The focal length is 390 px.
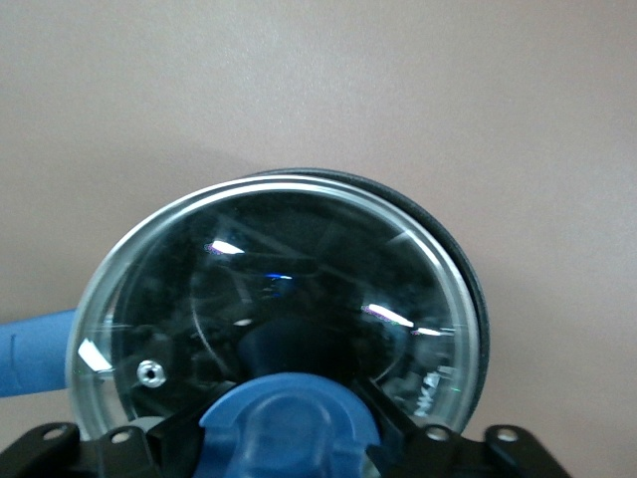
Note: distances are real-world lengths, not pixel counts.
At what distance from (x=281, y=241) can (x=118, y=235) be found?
14.2cm

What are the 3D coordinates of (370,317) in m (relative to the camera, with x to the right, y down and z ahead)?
(0.019, 0.029, 0.152)

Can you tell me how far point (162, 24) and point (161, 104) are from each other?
0.142 ft

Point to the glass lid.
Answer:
(299,279)

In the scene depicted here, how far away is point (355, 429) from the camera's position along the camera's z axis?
0.112 m

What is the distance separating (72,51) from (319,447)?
0.245m

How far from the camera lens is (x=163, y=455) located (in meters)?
0.092

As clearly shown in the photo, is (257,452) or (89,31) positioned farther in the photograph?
(89,31)

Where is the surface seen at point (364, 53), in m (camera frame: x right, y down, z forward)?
(0.025, -0.110, 0.223)

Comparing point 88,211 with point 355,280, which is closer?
point 355,280

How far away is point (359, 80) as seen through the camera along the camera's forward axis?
226 millimetres

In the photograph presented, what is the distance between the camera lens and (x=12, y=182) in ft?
0.759

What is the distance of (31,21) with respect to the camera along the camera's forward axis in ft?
0.703

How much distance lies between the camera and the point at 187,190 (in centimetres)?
23.6

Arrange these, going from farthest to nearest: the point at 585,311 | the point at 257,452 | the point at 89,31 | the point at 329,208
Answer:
the point at 585,311 > the point at 89,31 > the point at 329,208 > the point at 257,452

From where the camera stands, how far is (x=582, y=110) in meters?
0.233

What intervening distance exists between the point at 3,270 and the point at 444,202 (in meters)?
0.281

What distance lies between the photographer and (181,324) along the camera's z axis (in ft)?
0.508
